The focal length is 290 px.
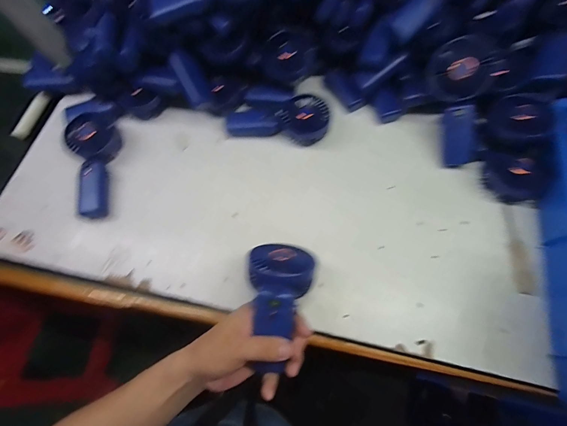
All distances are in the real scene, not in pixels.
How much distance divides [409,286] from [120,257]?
1.428 feet

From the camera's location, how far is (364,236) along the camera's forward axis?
45.9 centimetres

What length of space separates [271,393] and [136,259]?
283 millimetres

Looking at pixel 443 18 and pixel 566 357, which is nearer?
pixel 566 357

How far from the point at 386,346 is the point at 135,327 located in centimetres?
94.8

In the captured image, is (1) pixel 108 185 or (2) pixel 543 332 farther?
(1) pixel 108 185

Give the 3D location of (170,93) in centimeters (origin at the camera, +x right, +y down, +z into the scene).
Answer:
(-19.8, -21.0, 51.7)

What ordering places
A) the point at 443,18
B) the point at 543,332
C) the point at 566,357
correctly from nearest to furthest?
the point at 566,357 → the point at 543,332 → the point at 443,18

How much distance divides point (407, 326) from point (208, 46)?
0.520 metres

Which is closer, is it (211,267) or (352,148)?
(211,267)

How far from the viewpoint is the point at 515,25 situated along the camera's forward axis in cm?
45.4

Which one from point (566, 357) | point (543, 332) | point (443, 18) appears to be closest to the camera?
point (566, 357)

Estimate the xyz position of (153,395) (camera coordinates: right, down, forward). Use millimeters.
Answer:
(-138, 193, 311)

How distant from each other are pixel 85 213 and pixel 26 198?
0.418ft

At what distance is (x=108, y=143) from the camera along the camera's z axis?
1.620ft

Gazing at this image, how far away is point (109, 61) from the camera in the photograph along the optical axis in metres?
0.472

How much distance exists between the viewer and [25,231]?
1.554 ft

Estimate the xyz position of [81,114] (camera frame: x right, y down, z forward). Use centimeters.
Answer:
(-35.6, -17.4, 51.9)

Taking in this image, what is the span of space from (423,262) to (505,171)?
0.199 meters

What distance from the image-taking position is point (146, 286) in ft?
1.424

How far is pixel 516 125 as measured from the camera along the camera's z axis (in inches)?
17.60

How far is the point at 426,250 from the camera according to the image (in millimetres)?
443

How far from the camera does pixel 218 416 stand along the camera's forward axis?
1.469ft
